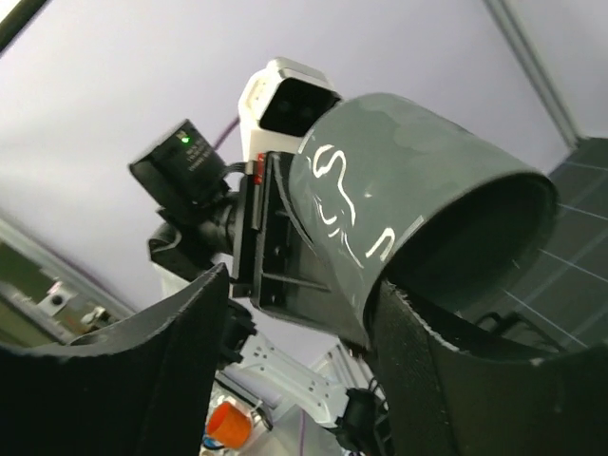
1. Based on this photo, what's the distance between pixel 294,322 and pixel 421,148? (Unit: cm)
12.1
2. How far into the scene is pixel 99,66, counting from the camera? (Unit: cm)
70.8
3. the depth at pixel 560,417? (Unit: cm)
4.4
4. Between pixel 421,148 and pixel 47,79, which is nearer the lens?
pixel 421,148
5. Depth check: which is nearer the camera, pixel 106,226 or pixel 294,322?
pixel 294,322
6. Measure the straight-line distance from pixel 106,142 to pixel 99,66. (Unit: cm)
14.5
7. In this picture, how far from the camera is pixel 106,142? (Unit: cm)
75.0
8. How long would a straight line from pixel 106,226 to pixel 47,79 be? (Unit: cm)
30.3
